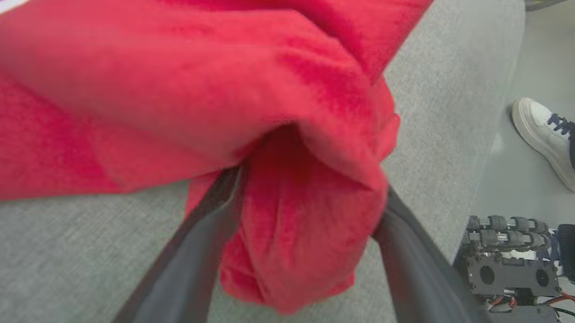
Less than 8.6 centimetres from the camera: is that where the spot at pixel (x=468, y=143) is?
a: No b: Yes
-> a: No
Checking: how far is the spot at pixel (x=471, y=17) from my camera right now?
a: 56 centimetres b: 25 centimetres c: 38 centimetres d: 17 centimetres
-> b: 25 centimetres
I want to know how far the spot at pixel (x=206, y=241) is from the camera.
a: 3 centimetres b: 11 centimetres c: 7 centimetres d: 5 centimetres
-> c: 7 centimetres
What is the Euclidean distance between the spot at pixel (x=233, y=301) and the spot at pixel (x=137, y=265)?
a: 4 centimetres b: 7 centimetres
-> a: 4 centimetres
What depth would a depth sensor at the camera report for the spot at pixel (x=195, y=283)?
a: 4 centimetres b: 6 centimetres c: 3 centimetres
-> b: 6 centimetres
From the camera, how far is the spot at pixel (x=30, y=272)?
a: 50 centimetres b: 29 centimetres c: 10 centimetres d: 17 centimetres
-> c: 10 centimetres
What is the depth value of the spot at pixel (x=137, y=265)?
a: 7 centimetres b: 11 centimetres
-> b: 11 centimetres
